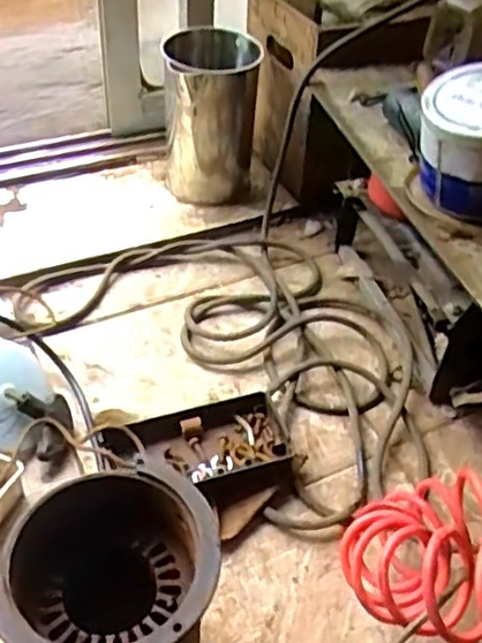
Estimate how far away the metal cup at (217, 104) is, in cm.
98.3
